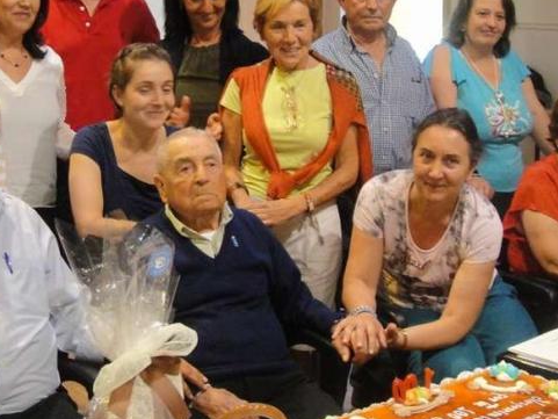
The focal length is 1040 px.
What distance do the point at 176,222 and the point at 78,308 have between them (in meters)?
0.41

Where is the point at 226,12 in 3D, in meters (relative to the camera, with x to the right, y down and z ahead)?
(-0.18, -0.67, 3.49)

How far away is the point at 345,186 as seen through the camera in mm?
3303

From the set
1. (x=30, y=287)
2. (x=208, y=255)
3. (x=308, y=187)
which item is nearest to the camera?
(x=30, y=287)

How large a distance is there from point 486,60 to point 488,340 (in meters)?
1.33

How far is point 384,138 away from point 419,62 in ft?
1.24

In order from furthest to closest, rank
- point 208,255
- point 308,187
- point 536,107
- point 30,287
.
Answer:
point 536,107, point 308,187, point 208,255, point 30,287

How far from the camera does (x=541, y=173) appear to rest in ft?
10.9

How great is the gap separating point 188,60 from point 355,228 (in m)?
0.88

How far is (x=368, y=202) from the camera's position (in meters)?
3.00

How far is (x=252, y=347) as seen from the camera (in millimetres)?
2650

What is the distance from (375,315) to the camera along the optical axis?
2.82 m

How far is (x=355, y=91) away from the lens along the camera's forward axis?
331 cm

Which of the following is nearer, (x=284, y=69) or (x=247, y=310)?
(x=247, y=310)

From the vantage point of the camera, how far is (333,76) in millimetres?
3290

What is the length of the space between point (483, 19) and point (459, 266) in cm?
128

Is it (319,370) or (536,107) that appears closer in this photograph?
(319,370)

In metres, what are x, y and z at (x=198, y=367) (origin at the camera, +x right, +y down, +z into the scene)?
(-0.20, 0.40, 2.60)

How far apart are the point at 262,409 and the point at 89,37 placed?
183 cm

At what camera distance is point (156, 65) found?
2.97 meters

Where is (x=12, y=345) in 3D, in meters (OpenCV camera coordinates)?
(-0.57, 0.29, 2.17)

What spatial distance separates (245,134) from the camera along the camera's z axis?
3.26 metres
